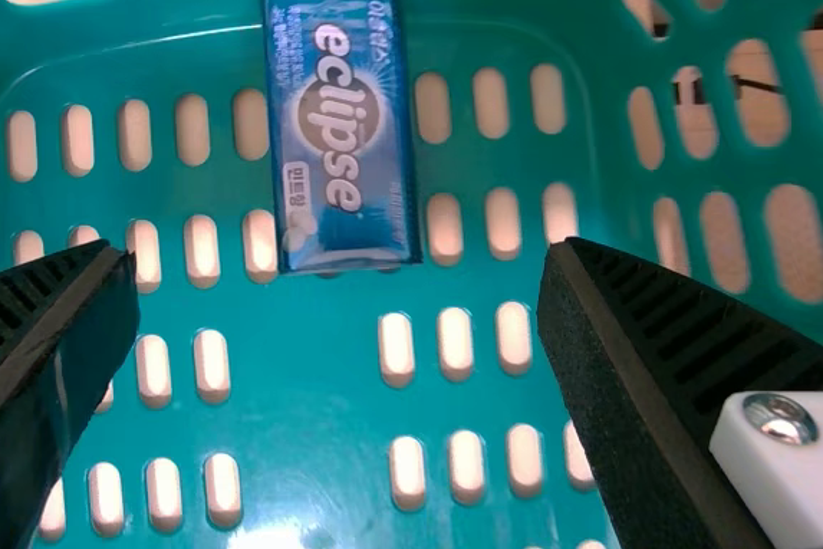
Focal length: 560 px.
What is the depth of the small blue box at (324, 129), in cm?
14.9
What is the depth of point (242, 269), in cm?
17.2
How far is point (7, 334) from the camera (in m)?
0.084
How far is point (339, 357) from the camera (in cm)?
17.2
